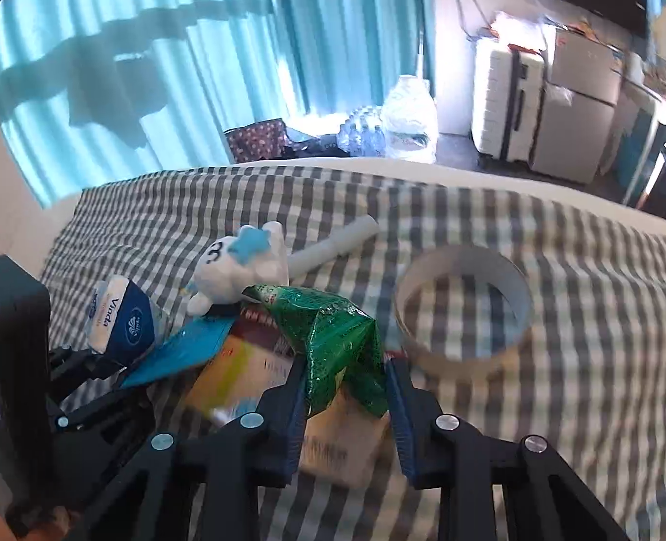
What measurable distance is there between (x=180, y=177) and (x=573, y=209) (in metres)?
0.379

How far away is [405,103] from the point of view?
1155 mm

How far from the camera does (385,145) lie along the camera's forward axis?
4.332ft

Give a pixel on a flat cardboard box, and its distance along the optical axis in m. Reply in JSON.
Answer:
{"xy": [252, 373], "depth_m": 0.147}

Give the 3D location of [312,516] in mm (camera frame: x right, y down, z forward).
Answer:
(-13, 129, 119)

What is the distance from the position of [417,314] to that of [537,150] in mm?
1505

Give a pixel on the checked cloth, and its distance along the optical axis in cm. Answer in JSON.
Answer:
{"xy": [593, 399], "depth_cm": 11.1}

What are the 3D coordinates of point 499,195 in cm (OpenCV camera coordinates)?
(12.2, -5.7, 19.4)

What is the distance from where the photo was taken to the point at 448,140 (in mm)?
1527

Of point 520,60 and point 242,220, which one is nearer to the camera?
point 242,220

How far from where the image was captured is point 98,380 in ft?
0.636

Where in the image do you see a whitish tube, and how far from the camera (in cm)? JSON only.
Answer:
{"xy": [335, 247], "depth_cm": 22.3}

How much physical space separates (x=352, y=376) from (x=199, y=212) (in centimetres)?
23.2

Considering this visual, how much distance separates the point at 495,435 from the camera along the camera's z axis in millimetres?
125

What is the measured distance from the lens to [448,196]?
0.211 meters

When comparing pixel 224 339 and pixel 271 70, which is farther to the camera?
pixel 271 70

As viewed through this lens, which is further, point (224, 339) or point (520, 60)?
point (520, 60)

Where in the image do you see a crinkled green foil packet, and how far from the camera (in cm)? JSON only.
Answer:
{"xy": [335, 340], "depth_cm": 12.1}

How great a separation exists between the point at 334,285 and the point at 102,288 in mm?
160

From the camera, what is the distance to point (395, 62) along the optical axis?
4.781 feet

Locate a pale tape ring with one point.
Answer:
(461, 310)

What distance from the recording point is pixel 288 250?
23.5 cm
